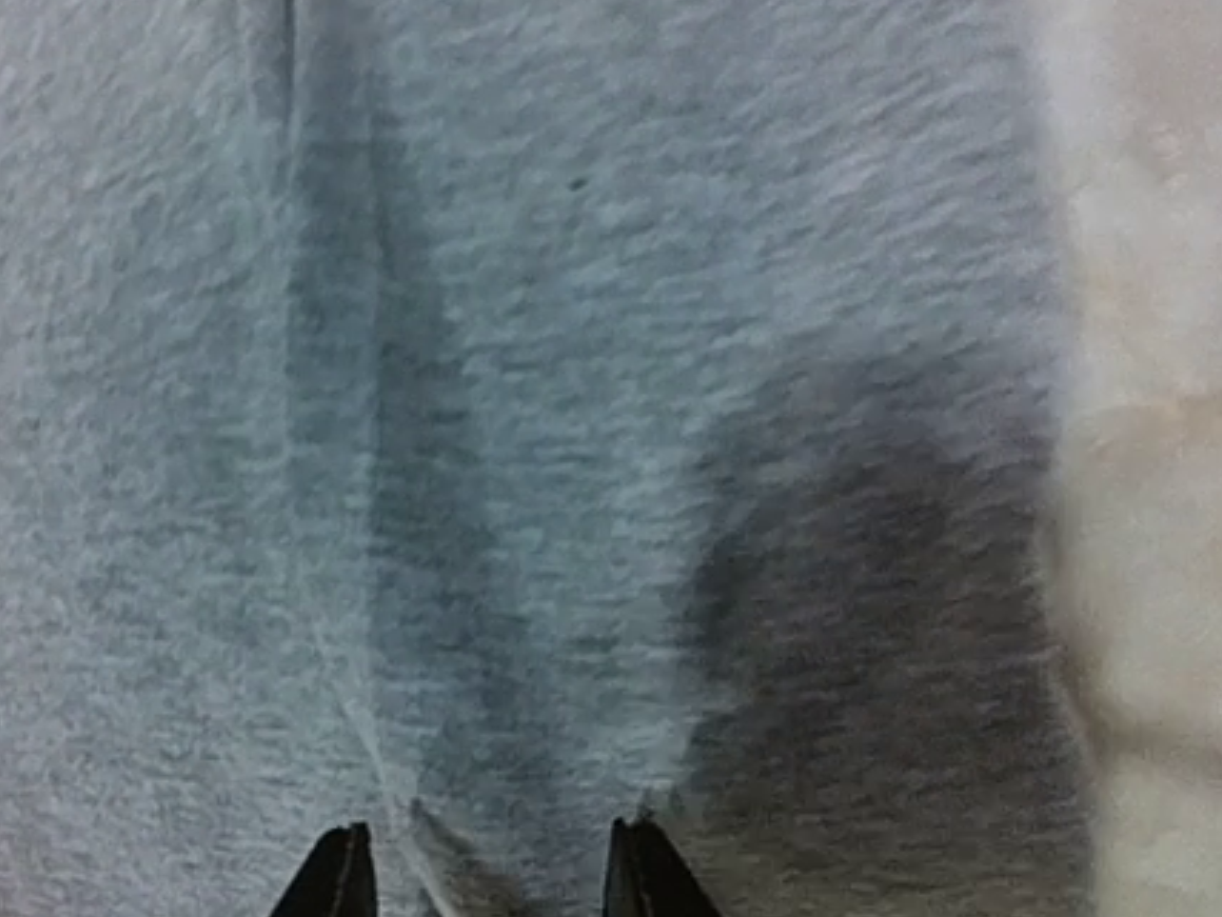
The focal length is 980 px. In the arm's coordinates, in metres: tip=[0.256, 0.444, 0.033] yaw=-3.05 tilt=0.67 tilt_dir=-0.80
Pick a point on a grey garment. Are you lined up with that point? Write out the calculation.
Grey garment: at (478, 249)
Going straight down, the gripper lands at: (565, 804)
Gap right in the picture ≈ -0.010 m
Gap up in the picture ≈ 0.069 m
Picture right, in the arm's axes = (cos(yaw), sin(yaw)) = (cos(-3.05), sin(-3.05)) = (-0.996, -0.091)
Picture up, in the arm's axes = (-sin(yaw), cos(yaw)) = (0.091, -0.996)
Move = gap right * picture right + gap up * picture up = -0.010 * (-0.996, -0.091) + 0.069 * (0.091, -0.996) = (0.016, -0.068) m
Target = tip + move = (0.256, 0.444) + (0.016, -0.068) = (0.272, 0.376) m
Distance to move = sqrt(0.016^2 + (-0.068)^2) = 0.070 m
Lined up (within 0.02 m)? 0.070 >= 0.02, so no
